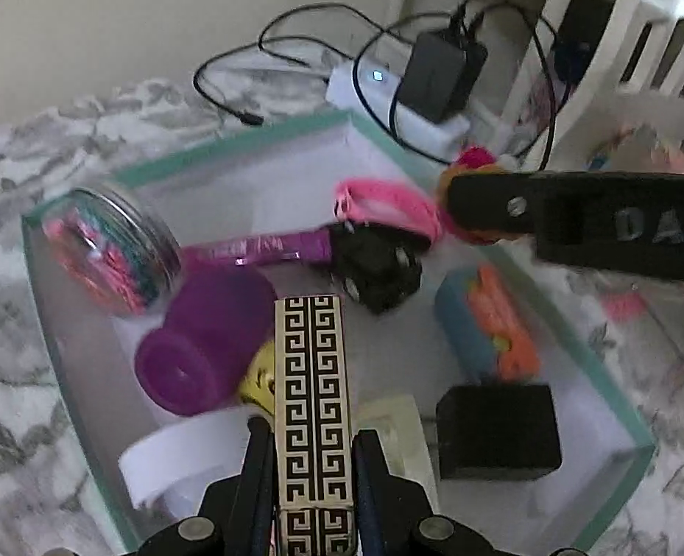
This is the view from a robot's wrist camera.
the black cube located at (499, 434) camera distance:
17.8 cm
the orange-and-blue toy located at (495, 331) z-depth:
22.0 cm
further back: the spot at pixel (459, 440) or the purple cup located at (201, 353):
the spot at pixel (459, 440)
range the black cube located at (499, 434) to the purple cup located at (201, 353):
12.7 cm
3D dist the orange-and-blue toy located at (495, 331) to the spot at pixel (509, 323):
1.1 cm
the spot at pixel (301, 460) depth value:
10.7 cm
the spot at pixel (509, 323) camera distance:
22.4 cm
